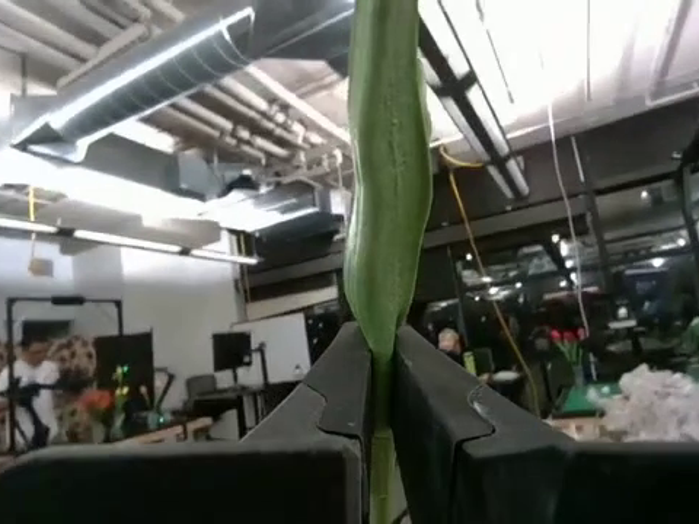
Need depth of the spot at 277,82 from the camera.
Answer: 3225mm
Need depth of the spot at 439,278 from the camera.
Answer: 5061mm
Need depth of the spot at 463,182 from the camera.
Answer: 5209mm
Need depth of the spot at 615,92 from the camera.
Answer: 4314mm
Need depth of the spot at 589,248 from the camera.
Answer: 4665mm
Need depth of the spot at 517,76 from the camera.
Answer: 3775mm
